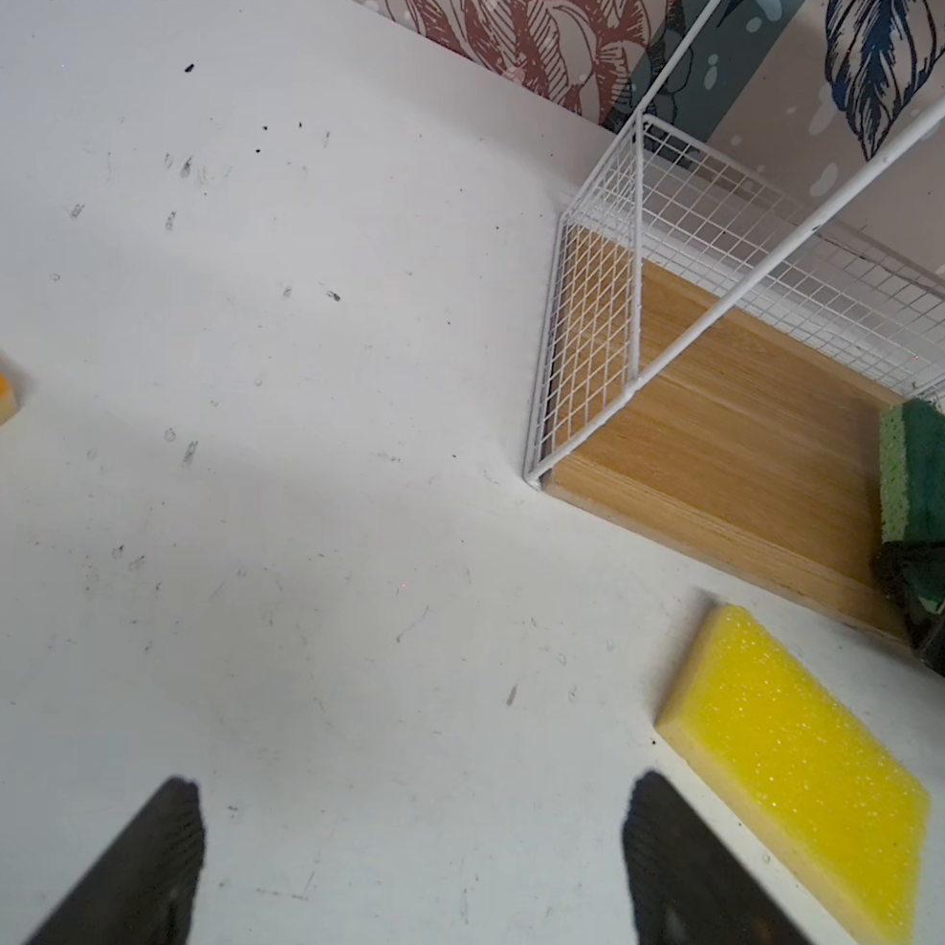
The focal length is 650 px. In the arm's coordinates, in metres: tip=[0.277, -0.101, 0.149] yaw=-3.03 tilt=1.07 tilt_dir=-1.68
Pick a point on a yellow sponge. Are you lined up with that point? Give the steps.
Yellow sponge: pixel (774, 744)
Going straight down, the gripper lands at: (242, 842)
Error right in the image ≈ 0.215 m
Error up in the image ≈ 0.031 m
Image right, in the arm's axes = (cos(yaw), sin(yaw)) = (cos(-3.03), sin(-3.03)) = (-0.994, -0.111)
Image up, in the arm's axes = (-sin(yaw), cos(yaw)) = (0.111, -0.994)
Move = error right × image right + error up × image up = 0.215 × (-0.994, -0.111) + 0.031 × (0.111, -0.994) = (-0.210, -0.055) m
Target = tip + move = (0.277, -0.101) + (-0.210, -0.055) = (0.067, -0.156) m
Distance to move = √((-0.210)² + (-0.055)²) = 0.217 m
Lined up (within 0.02 m)? 0.217 ≥ 0.02, so no
